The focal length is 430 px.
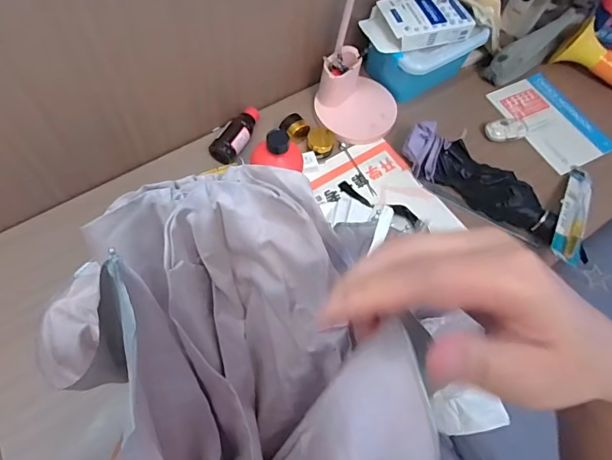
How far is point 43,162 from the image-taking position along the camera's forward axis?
563 millimetres

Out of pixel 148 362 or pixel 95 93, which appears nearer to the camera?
pixel 148 362

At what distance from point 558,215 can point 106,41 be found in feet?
2.179

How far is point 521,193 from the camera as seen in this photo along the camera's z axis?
0.643 m

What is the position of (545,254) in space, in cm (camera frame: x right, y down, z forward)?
(35.8, 3.4, 66.9)

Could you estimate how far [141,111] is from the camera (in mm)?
589

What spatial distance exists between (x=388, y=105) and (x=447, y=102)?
0.115 metres

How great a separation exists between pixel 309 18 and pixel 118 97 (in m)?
0.320

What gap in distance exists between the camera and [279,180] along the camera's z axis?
9.97 inches

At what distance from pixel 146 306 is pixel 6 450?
45.5 cm

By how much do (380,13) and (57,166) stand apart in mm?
558

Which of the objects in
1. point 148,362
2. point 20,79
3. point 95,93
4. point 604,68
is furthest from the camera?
point 604,68

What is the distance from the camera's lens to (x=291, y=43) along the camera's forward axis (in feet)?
2.217

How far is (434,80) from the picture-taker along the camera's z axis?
761 millimetres

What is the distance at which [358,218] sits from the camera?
2.130 feet

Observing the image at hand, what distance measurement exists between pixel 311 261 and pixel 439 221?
20.04 inches

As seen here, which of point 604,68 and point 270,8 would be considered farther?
point 604,68

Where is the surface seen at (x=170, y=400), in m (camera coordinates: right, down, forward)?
(-0.075, 0.092, 0.241)

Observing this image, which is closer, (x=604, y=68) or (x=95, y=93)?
(x=95, y=93)

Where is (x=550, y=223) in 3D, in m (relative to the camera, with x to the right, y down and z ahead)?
(0.361, -0.014, 0.658)

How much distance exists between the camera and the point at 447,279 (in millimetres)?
171

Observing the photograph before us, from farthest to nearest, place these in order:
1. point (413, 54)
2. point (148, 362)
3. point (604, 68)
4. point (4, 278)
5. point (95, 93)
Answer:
point (604, 68), point (413, 54), point (4, 278), point (95, 93), point (148, 362)

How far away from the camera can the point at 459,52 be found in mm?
736
